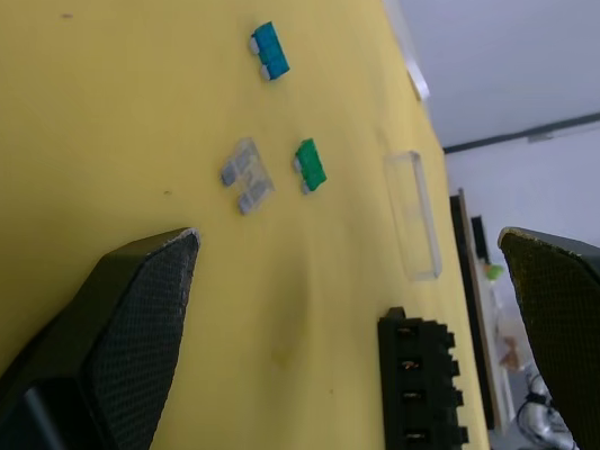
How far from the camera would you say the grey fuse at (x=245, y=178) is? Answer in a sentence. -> The grey fuse at (x=245, y=178) is at a depth of 12.9cm.
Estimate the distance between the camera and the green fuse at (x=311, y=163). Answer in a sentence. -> The scene depth at the green fuse at (x=311, y=163) is 17.2cm.
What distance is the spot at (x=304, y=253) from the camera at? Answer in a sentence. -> The z-distance from the camera to the spot at (x=304, y=253) is 15.8cm.
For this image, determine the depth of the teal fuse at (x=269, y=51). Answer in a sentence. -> Looking through the camera, the teal fuse at (x=269, y=51) is about 15.5cm away.
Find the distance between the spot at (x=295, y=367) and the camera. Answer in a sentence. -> The photo places the spot at (x=295, y=367) at a depth of 13.6cm.
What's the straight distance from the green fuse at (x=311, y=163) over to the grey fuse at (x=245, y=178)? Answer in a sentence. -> Measured in 3D, the distance from the green fuse at (x=311, y=163) to the grey fuse at (x=245, y=178) is 4.9cm.
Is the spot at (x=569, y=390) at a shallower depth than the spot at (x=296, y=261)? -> yes
